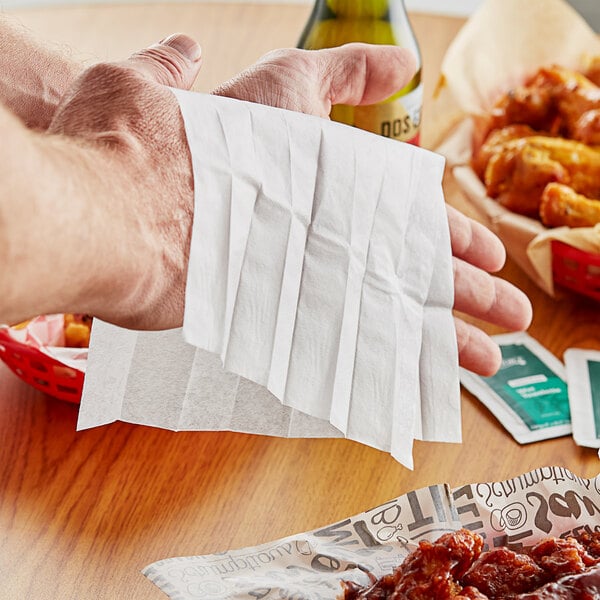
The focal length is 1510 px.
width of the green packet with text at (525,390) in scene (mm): 63
